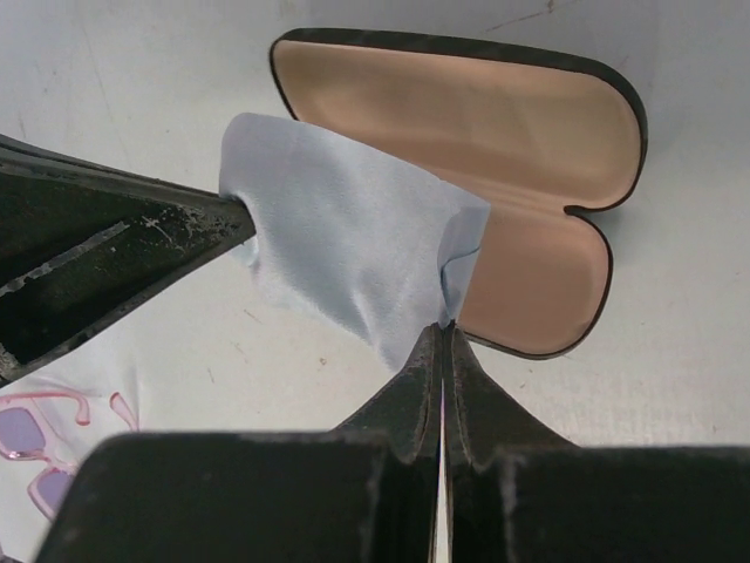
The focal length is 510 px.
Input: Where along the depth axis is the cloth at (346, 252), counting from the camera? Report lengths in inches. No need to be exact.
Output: It's 7 in away.
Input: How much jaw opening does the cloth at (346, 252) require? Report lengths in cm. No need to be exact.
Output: That'd be about 6 cm.
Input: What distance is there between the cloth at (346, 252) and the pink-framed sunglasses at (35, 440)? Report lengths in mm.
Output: That's roughly 525 mm.
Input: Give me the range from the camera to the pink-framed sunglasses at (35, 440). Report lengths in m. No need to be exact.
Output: Estimated at 0.49 m.
